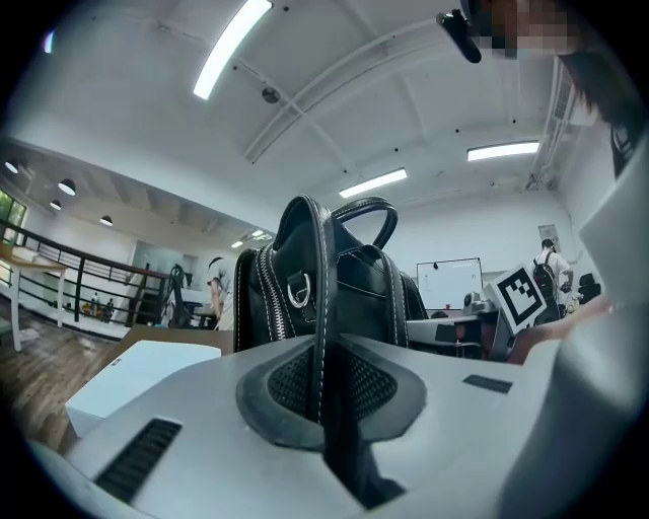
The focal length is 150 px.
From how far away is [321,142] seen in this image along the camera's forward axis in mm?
2306

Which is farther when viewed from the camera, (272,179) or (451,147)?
(272,179)

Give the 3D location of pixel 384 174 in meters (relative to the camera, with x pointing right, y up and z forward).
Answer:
(0.939, 1.339, 2.183)

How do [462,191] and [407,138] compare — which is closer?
[407,138]

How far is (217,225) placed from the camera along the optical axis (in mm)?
4391

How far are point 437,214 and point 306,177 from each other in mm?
3039

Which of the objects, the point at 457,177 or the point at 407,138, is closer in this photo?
the point at 407,138

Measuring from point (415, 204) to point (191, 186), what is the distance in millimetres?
4521

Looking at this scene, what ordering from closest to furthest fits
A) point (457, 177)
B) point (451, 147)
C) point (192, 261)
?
point (451, 147) < point (457, 177) < point (192, 261)

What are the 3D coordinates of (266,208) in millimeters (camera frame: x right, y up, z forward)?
(-1255, 1054, 3006)

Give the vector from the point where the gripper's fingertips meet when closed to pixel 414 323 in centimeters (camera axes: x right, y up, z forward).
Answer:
(9.0, -2.0, 3.9)

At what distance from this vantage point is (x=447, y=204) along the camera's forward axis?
2776mm

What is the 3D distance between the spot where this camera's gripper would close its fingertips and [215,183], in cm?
318.9

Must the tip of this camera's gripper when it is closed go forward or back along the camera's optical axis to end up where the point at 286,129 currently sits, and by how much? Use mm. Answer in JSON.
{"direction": "forward", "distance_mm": 1870}

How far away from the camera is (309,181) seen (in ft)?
10.836

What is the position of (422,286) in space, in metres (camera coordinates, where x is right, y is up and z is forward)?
(1.966, -0.573, 2.804)

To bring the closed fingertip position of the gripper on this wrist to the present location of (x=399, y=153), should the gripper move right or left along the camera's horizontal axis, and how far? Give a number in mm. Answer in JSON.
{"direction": "right", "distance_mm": 1293}

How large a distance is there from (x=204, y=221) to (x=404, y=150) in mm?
5572

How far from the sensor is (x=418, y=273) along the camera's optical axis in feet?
9.517

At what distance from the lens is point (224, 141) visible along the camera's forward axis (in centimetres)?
216.0

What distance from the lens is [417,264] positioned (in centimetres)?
296.1

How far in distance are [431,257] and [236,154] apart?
14.686 feet

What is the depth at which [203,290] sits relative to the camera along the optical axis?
3804mm

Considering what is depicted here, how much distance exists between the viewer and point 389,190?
3137 mm

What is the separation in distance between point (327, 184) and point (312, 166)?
1.929 ft

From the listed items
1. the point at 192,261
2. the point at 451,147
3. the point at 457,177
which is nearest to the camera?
the point at 451,147

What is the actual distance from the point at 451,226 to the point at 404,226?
105.9 centimetres
